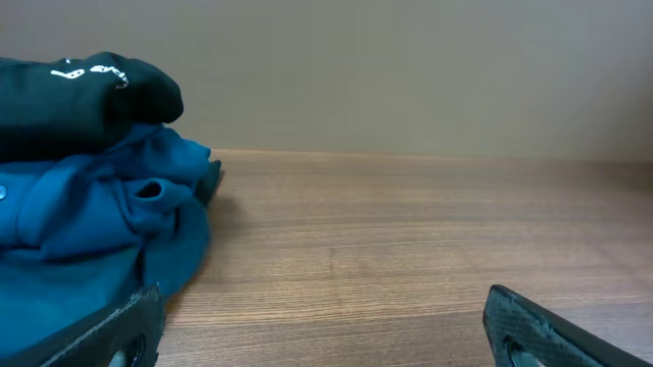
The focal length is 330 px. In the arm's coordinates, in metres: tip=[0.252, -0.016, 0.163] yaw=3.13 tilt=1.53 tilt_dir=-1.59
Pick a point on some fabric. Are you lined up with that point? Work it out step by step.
Fabric: at (73, 101)
Where the gripper would land if lowered straight down: below the picture
Gap right in the picture ≈ -0.183 m
Gap up in the picture ≈ 0.169 m
Picture right, in the arm's axes = (cos(yaw), sin(yaw)) = (cos(3.13), sin(3.13)) = (-1.000, 0.012)
Picture up, in the arm's axes = (-sin(yaw), cos(yaw)) = (-0.012, -1.000)
Move = gap right * picture right + gap up * picture up = -0.183 * (-1.000, 0.012) + 0.169 * (-0.012, -1.000) = (0.181, -0.171) m
New position = tip + move = (0.252, -0.016) + (0.181, -0.171) = (0.433, -0.187) m
Distance to move = sqrt(0.181^2 + (-0.171)^2) = 0.249 m
Lined up (within 0.02 m)? 0.249 >= 0.02, so no
